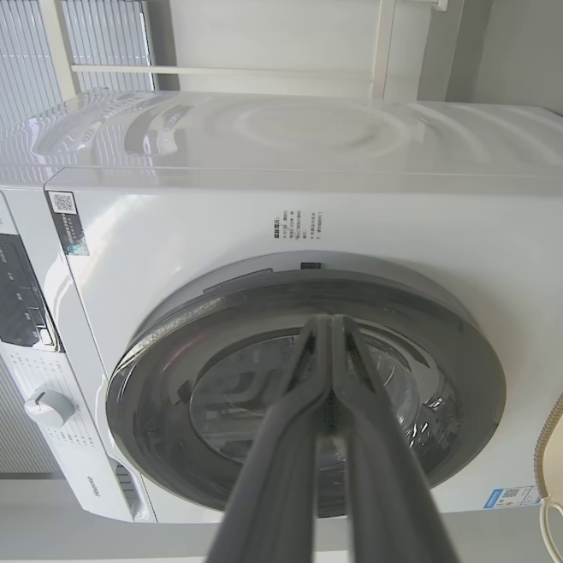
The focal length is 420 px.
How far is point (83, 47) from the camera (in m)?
1.152
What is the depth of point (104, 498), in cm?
69.5
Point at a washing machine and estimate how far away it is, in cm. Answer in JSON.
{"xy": [169, 220], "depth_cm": 40.0}
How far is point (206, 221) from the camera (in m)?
0.403
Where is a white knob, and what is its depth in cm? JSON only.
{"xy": [48, 406], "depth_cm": 52.1}
